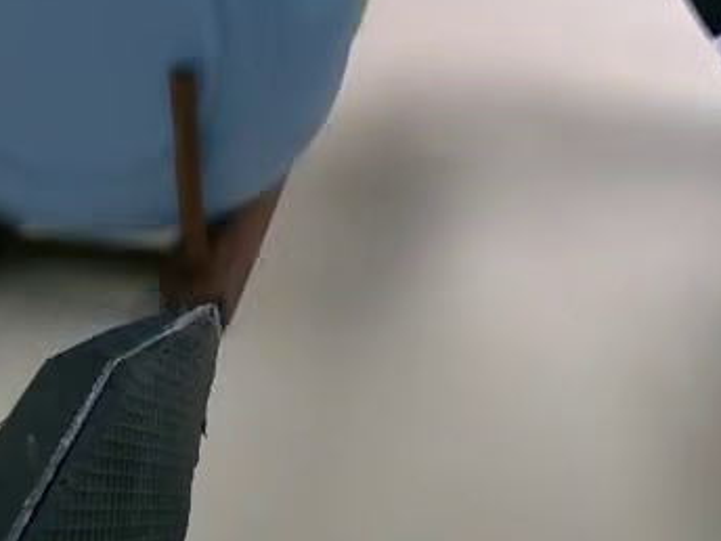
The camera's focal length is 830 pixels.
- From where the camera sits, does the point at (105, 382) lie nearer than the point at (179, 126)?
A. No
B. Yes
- B. Yes
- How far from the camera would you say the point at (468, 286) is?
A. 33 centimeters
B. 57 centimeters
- A. 33 centimeters
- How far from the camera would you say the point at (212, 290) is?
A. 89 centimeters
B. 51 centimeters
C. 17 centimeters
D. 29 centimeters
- D. 29 centimeters
